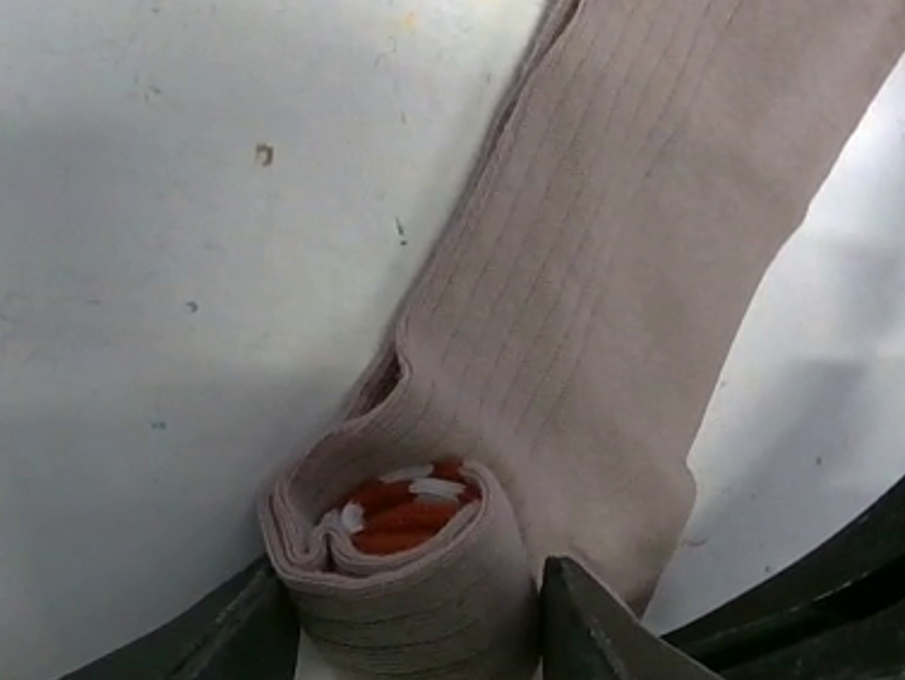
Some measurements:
The sock at pixel [730, 18] sits 12 centimetres from the gripper's fingertips.
